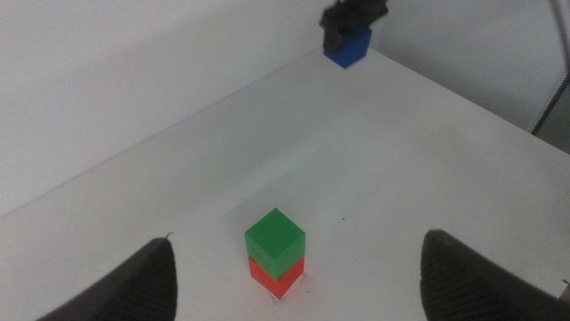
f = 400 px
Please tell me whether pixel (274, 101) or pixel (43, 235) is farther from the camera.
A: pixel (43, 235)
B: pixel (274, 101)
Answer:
B
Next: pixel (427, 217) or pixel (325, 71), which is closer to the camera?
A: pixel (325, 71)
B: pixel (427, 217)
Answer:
B
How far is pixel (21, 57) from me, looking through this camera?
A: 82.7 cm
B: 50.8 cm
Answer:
B
